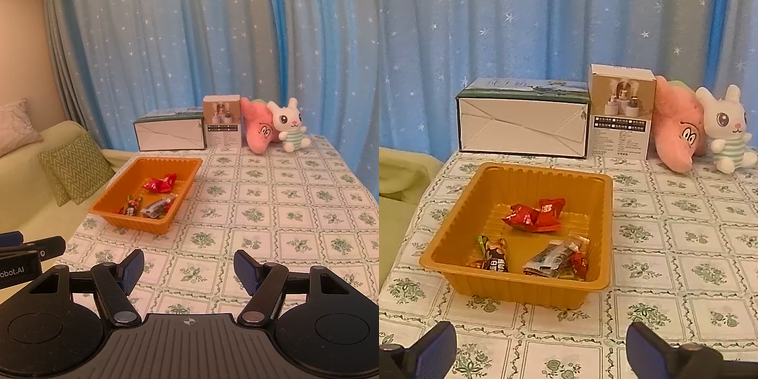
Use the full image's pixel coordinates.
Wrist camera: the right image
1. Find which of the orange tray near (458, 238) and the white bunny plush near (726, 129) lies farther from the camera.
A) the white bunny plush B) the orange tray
A
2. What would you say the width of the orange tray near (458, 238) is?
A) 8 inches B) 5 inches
A
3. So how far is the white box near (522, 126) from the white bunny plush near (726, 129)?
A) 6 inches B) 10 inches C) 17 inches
C
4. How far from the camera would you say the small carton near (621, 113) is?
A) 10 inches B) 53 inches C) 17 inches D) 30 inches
D
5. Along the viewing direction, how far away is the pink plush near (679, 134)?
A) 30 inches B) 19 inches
A
